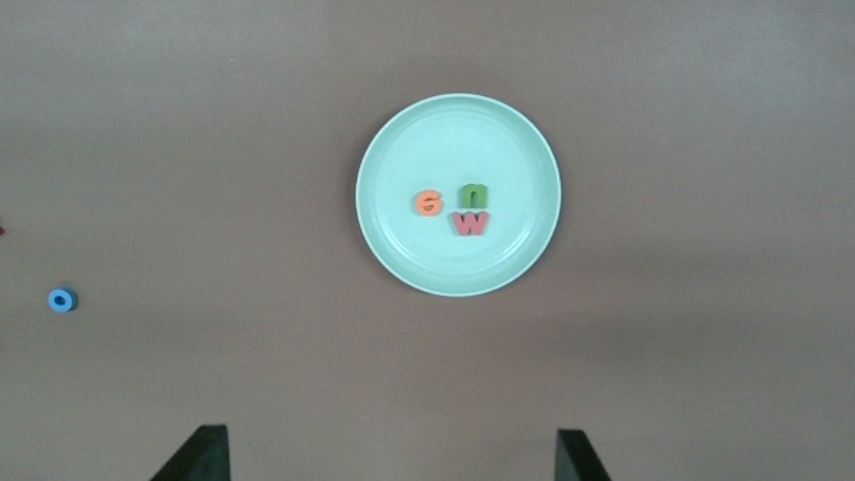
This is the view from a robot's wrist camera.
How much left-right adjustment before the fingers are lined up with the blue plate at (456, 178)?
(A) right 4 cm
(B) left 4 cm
A
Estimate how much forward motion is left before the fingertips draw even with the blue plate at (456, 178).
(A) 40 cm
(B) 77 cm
A
